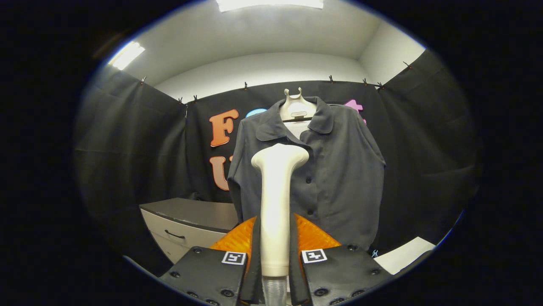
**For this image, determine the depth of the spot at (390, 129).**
923 mm.

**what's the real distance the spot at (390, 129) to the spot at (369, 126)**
257 mm.

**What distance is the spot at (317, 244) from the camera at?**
79 mm.

